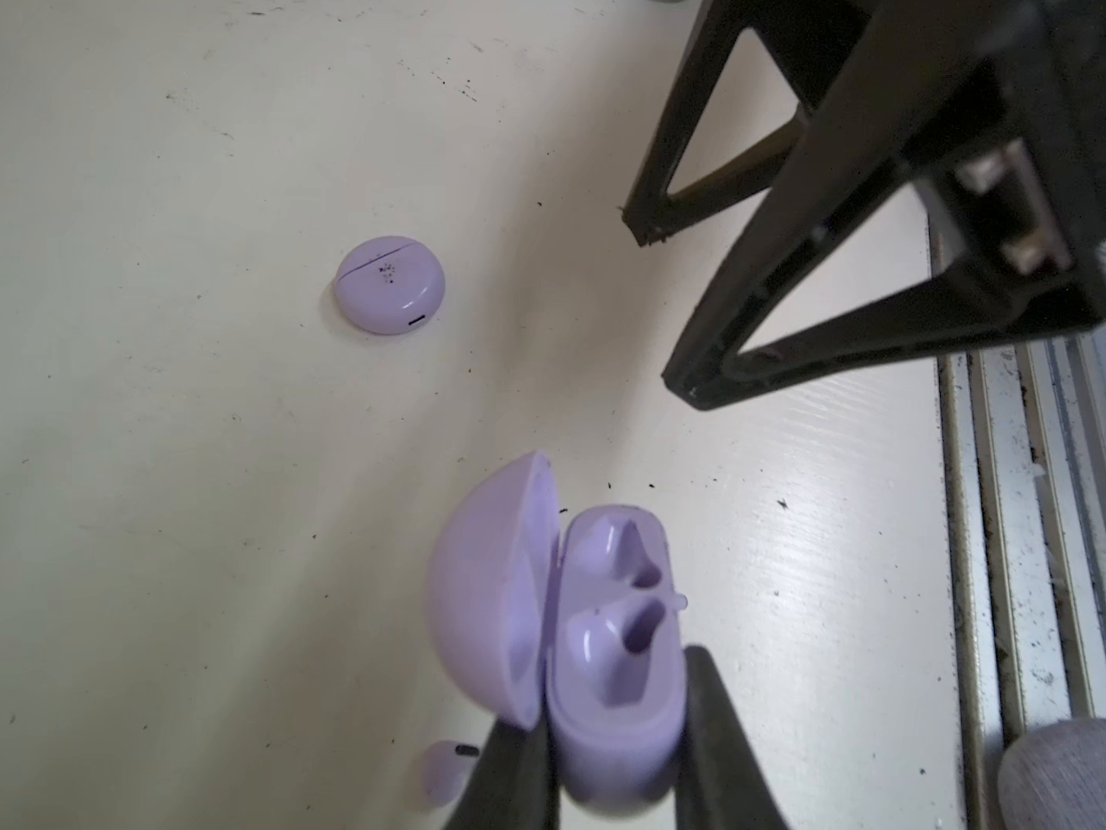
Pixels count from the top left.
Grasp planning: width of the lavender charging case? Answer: 0.045 m.
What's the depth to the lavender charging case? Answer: 0.085 m.
